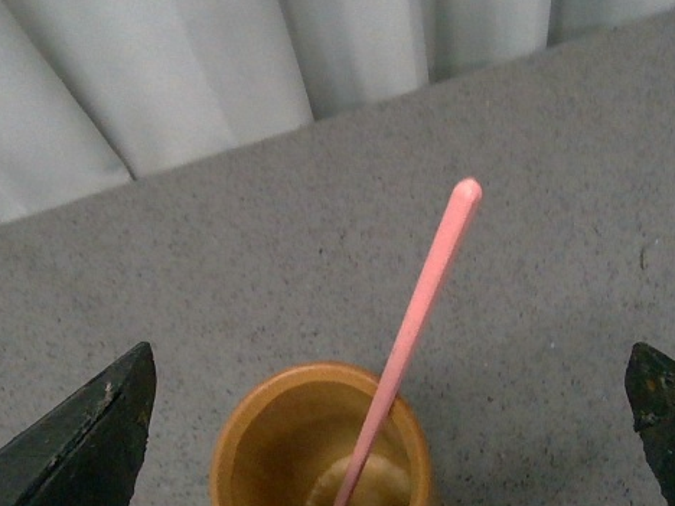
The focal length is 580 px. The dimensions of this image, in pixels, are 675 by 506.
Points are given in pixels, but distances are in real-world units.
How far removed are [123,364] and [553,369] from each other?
0.299 m

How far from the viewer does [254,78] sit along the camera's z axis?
1.461ft

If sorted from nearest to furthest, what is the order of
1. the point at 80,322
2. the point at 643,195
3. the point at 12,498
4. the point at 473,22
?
1. the point at 12,498
2. the point at 643,195
3. the point at 80,322
4. the point at 473,22

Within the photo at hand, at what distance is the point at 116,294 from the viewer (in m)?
0.429

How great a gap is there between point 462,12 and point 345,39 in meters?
0.111

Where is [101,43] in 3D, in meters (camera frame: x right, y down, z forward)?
(-0.173, -0.153, 0.411)

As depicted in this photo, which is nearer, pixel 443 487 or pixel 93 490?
pixel 93 490

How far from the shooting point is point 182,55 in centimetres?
41.1

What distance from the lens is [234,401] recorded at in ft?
1.195

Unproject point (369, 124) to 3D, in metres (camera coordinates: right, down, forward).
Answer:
(0.027, -0.108, 0.478)

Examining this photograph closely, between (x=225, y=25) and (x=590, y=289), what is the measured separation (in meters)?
0.305

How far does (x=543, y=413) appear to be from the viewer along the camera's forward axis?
327 mm

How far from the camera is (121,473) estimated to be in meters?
0.088

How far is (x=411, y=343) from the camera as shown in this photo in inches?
7.57

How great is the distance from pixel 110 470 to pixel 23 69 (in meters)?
0.391

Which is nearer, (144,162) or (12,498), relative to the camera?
(12,498)

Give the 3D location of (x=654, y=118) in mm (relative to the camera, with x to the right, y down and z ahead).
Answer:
(238, -101, 428)

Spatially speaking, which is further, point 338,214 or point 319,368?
point 338,214

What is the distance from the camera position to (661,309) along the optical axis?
346 mm

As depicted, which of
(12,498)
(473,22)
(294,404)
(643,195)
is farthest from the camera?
(473,22)

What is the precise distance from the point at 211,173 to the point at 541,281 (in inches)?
10.83

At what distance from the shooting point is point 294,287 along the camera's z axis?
402mm

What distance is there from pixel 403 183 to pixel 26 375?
0.306 m
